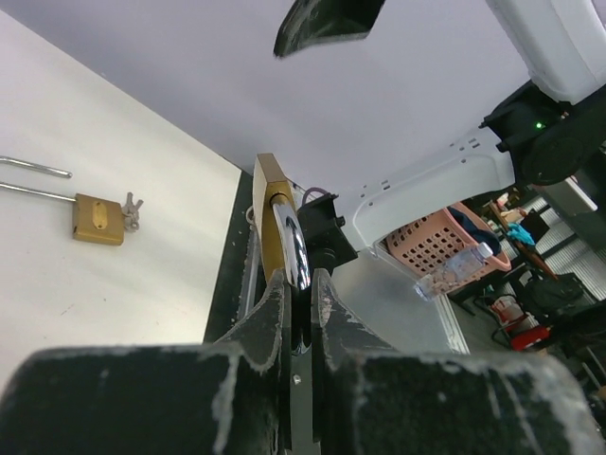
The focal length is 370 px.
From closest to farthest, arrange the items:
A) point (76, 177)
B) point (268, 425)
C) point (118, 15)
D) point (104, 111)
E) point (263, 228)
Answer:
point (268, 425) → point (263, 228) → point (76, 177) → point (104, 111) → point (118, 15)

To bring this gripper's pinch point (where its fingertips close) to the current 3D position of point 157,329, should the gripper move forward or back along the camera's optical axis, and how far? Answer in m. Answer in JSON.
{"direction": "forward", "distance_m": 0.216}

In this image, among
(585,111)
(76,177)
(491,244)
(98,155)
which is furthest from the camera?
(491,244)

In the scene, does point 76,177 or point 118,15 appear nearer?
point 76,177

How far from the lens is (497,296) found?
4.008 metres

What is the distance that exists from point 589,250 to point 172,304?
476.5 cm

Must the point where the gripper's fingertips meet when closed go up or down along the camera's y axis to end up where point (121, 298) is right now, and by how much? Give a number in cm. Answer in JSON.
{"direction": "down", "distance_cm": 5.1}

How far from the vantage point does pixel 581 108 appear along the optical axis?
33.4 cm

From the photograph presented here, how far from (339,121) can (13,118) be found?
500 millimetres

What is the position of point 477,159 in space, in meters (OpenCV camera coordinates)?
(0.174, -0.069, 0.378)

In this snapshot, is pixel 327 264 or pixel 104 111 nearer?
pixel 327 264

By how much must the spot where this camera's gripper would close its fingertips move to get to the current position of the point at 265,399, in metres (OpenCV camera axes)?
(-0.004, 0.006, -0.095)

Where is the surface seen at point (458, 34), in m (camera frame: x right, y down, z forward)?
(0.255, -0.327, 0.622)

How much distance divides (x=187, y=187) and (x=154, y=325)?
23.8 cm

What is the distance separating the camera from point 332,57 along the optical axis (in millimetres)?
635

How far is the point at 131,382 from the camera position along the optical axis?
3.2 centimetres

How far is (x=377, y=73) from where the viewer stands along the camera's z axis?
25.86 inches

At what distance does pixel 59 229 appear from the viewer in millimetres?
361

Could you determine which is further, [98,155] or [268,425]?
[98,155]

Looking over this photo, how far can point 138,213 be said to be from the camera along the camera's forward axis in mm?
439

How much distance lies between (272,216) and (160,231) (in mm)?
335

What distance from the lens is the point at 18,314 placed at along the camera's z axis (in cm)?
29.2

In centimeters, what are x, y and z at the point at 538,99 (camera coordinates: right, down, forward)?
(23.5, -13.1, 37.4)

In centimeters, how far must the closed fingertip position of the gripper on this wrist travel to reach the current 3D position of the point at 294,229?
2.3

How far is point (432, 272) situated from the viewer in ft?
2.835

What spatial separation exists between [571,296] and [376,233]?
3.905 metres

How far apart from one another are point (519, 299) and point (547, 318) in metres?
0.296
